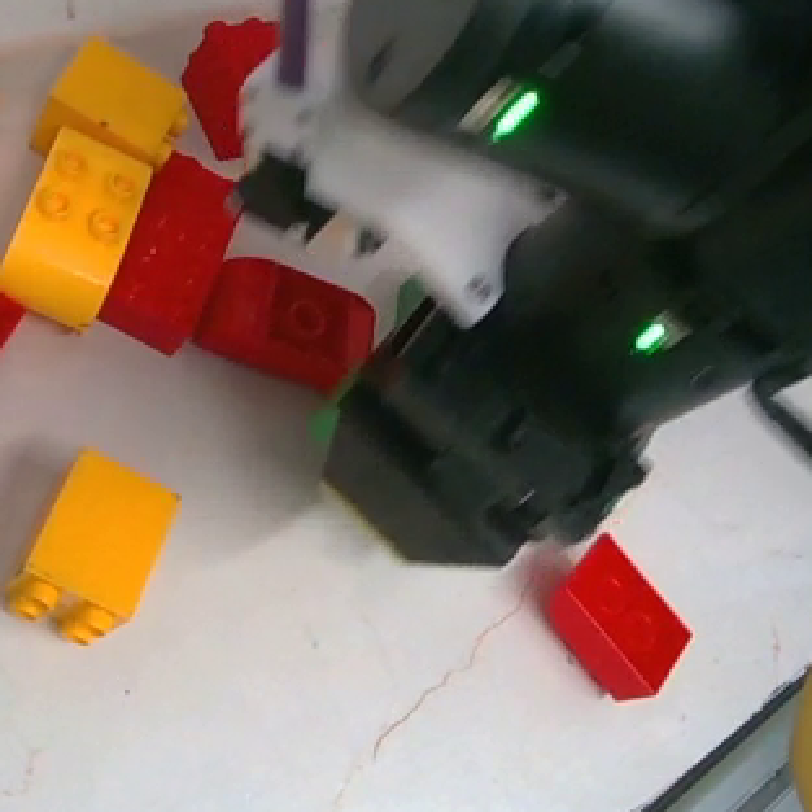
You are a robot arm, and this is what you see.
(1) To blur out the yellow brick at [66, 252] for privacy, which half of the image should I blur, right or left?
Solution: Left
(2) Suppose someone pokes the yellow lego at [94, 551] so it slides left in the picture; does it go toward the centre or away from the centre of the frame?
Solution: Away from the centre
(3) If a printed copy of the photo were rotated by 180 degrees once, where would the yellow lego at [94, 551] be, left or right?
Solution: Right
